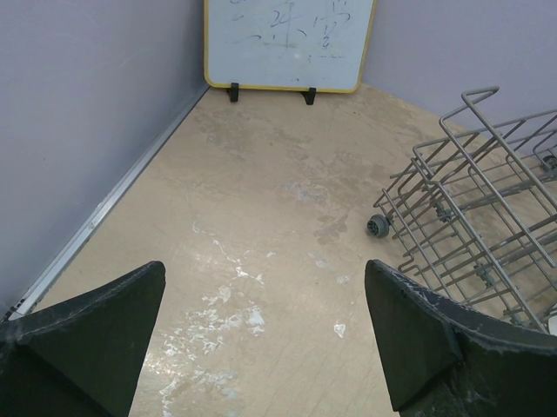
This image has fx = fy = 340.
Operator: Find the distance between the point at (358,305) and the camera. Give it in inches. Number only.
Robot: 18.0
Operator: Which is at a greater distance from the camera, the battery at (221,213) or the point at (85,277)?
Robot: no battery in this image
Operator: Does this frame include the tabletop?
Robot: yes
